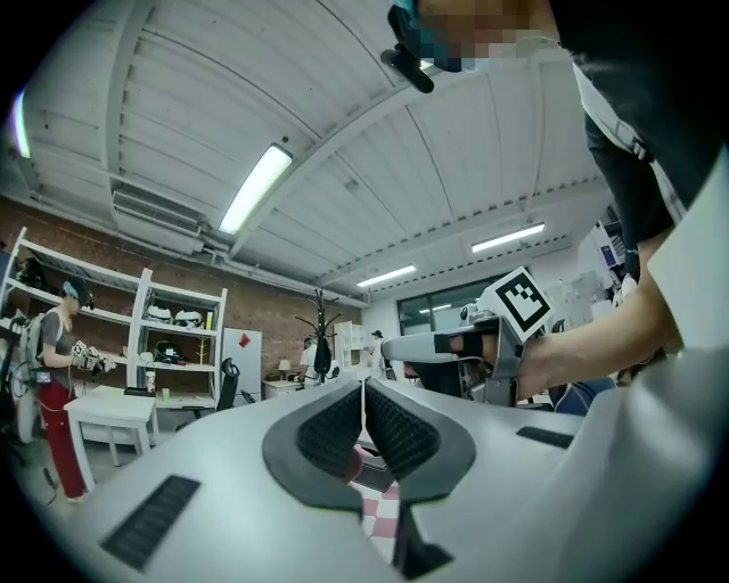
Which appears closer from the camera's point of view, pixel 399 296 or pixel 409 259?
pixel 409 259

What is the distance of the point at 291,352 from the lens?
3.113 m

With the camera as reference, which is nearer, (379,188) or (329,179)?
(329,179)

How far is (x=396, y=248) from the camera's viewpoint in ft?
9.456

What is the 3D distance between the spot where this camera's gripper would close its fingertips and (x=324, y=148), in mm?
1584

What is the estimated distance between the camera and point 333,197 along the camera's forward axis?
1.869 m

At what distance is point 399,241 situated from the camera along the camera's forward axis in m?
2.835

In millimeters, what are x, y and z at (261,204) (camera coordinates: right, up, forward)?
(-1162, 1018, 1657)

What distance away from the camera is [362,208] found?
208.5 centimetres

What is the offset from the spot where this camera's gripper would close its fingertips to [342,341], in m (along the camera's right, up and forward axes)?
(-0.517, -1.064, 3.844)

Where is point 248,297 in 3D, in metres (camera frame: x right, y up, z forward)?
(-2.027, -0.071, 2.709)

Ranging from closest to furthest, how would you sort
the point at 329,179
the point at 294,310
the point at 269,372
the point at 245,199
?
the point at 245,199
the point at 329,179
the point at 269,372
the point at 294,310

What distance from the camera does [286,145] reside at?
1.183 m

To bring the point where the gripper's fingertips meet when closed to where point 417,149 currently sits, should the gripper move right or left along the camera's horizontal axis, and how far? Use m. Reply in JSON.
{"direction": "right", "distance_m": 0.507}

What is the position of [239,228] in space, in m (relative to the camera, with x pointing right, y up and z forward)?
(-1.714, 0.908, 1.994)

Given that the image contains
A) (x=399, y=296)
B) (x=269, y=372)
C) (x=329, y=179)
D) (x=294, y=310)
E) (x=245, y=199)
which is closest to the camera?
(x=245, y=199)

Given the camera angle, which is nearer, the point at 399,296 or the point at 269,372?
the point at 269,372

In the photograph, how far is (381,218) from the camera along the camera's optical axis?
226.4cm

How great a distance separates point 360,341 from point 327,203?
3485 millimetres

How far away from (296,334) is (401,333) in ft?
9.446

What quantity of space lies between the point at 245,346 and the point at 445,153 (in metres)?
3.236

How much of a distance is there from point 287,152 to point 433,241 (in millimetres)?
2273

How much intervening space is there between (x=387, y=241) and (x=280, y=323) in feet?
8.177

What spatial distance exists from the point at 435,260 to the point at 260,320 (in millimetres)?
3712

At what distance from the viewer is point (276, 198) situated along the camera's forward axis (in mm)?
1521

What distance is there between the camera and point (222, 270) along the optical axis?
2409mm

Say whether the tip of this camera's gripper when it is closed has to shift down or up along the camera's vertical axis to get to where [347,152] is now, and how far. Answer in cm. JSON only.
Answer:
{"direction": "up", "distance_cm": 138.8}
